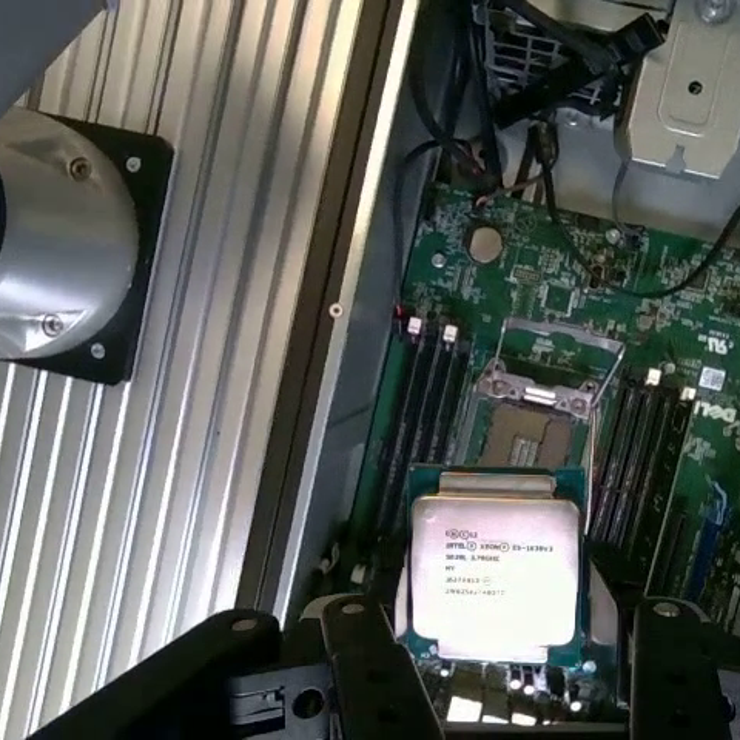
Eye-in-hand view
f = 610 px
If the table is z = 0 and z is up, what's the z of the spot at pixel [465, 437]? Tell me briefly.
Its height is 0.8 inches.

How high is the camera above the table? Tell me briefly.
The camera is at 14.8 inches.

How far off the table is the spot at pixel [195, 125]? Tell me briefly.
Its height is 0.0 inches.

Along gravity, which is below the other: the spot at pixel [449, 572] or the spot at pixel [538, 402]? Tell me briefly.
The spot at pixel [538, 402] is lower.

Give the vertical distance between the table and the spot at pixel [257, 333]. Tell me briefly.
It's 0.0 inches up.

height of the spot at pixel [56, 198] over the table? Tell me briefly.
It's 2.5 inches up.

